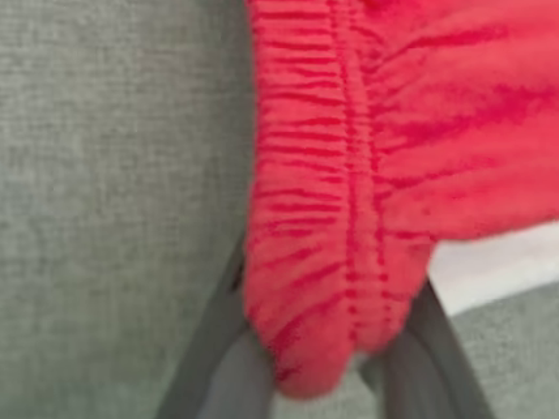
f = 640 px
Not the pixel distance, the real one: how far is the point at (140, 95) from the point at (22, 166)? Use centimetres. 2.5 centimetres
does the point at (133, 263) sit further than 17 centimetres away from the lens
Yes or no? No
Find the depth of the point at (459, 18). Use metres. 0.142 metres
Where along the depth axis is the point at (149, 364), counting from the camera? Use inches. 4.5 inches
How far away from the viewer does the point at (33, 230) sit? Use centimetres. 10.6 centimetres
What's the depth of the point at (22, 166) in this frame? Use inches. 4.2 inches
